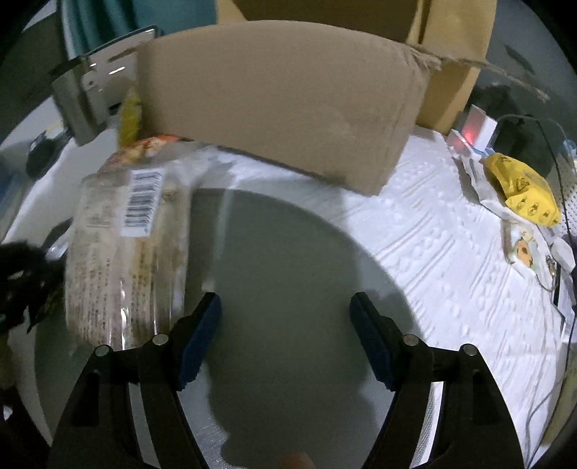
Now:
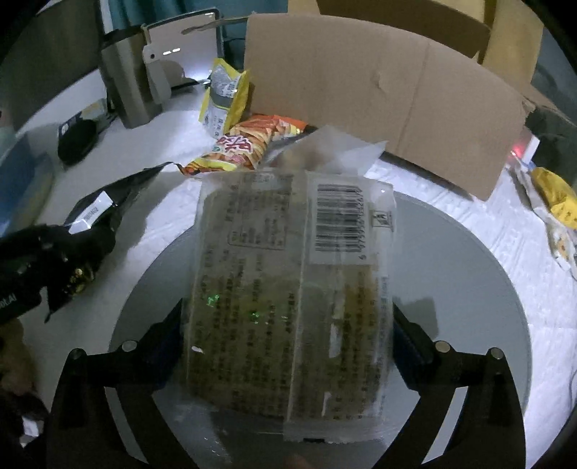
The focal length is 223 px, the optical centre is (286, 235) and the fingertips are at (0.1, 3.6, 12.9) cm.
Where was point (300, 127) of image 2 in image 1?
[174, 139]
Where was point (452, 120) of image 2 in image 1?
[301, 103]
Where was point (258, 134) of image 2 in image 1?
[133, 151]
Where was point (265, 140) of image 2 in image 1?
[136, 155]
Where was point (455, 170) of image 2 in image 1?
[318, 157]
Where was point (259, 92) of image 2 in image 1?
[149, 112]
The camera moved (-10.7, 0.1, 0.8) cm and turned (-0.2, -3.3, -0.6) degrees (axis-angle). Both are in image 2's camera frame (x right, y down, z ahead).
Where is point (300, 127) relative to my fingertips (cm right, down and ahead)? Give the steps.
Same point in image 1: (174, 139)
Lens distortion: too large to triangulate
Estimated depth ≈ 17.6 cm
Right of the camera ≈ 1.2 cm
Down from the camera ≈ -9.3 cm
Offset = (right, down, depth) − fingertips = (1.2, -9.3, 17.6) − (0.1, 3.6, 12.9) = (1.1, -12.9, 4.7) cm
Between the fingers? no
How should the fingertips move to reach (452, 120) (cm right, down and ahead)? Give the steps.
Same point in image 1: (301, 103)
Lens distortion: too large to triangulate
Estimated depth ≈ 12.0 cm
Right of the camera ≈ 12.9 cm
Down from the camera ≈ -9.0 cm
Offset = (right, down, depth) − fingertips = (12.9, -9.0, 12.0) − (0.1, 3.6, 12.9) = (12.8, -12.6, -0.9) cm
Between the fingers? no
